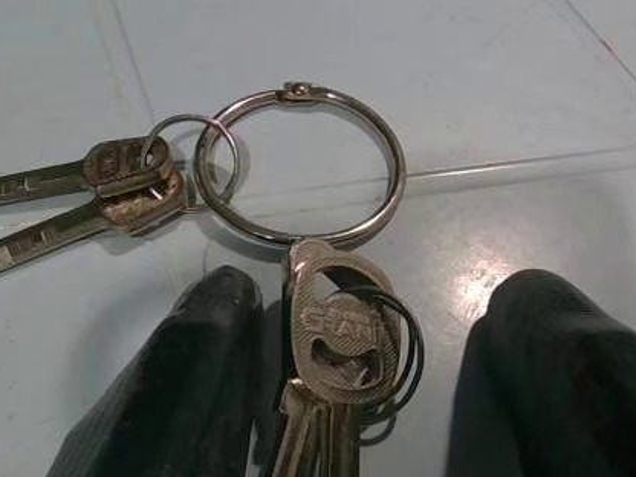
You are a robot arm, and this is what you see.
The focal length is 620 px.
closer to viewer the surface at x=441, y=447 vs the keys at x=295, y=222 = surface at x=441, y=447
closer to viewer the surface at x=285, y=78 vs the surface at x=465, y=297 = surface at x=465, y=297
sensor-to-surface at x=470, y=225 distance (millimetres) = 123
